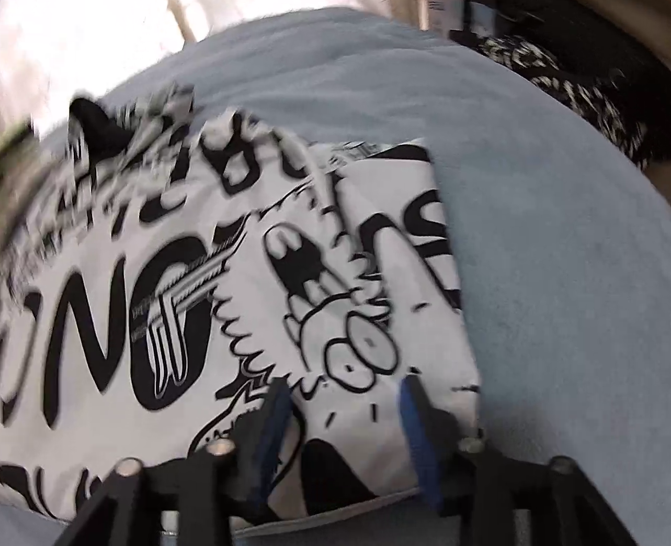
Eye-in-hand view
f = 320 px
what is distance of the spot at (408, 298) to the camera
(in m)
0.129 meters
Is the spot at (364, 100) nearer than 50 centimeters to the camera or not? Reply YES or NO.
YES
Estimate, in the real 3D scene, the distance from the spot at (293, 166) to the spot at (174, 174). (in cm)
8.9 centimeters
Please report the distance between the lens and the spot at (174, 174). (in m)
0.198 meters
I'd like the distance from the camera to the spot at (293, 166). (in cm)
18.2 centimeters
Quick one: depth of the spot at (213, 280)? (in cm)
14.4 centimeters
